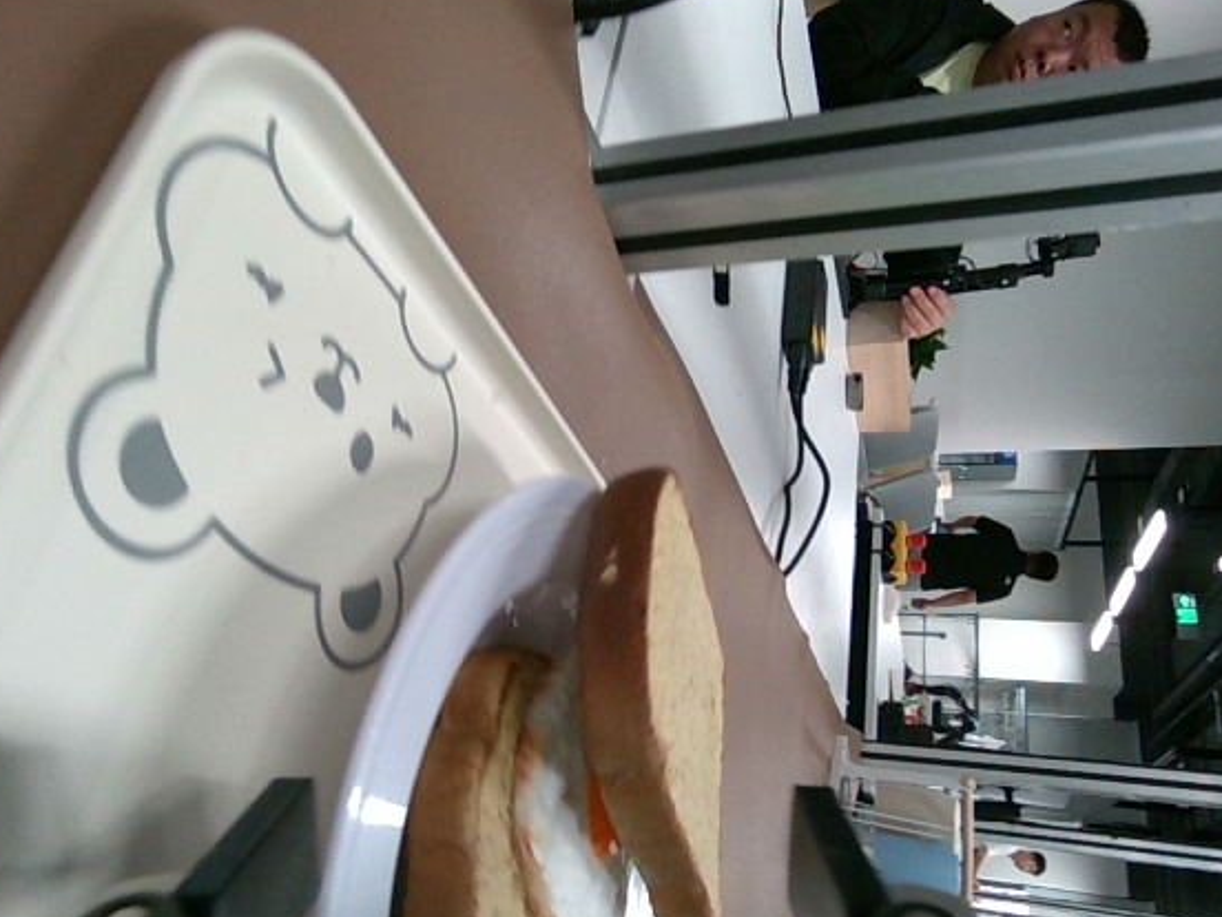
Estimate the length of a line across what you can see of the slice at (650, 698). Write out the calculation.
Real size ≈ 13.1 cm
Opposite edges: (650, 470), (650, 895)
Size in pixels = 895 - 470 = 425 px
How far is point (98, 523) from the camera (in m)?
0.151
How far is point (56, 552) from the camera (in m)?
0.144
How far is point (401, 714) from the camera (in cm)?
18.0
